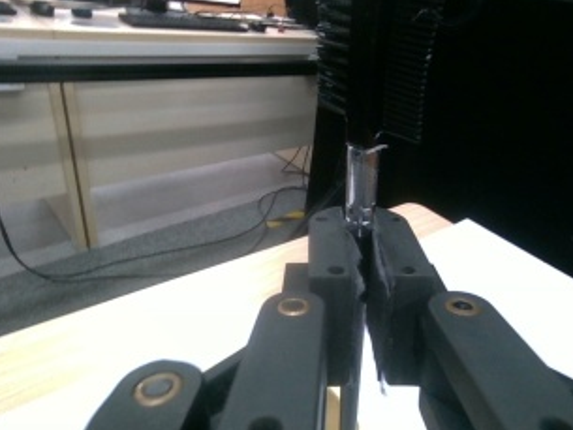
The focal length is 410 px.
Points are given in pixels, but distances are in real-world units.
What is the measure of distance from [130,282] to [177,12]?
100.9 centimetres

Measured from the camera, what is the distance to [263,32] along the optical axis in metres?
1.56

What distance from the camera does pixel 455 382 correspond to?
0.06 metres

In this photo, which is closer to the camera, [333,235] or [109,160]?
[333,235]

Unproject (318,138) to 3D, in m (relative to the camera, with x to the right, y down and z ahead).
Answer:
(0.113, -0.268, 1.418)

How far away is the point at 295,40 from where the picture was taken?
1554 millimetres

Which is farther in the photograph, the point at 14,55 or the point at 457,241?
the point at 14,55

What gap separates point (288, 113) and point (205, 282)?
1.41 m

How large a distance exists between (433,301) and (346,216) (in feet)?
0.11

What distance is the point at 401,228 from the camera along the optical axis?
0.311ft

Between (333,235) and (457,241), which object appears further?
(457,241)

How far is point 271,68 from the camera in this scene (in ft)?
3.69

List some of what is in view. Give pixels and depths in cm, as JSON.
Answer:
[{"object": "pen", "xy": [363, 188], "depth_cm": 9.2}]

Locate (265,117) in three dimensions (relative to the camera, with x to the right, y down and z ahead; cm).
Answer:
(-8.3, -40.5, 170.3)

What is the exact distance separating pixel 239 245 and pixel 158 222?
34.3 cm

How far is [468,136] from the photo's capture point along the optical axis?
122.4 cm

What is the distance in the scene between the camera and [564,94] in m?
0.97

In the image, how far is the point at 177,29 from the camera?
4.410ft
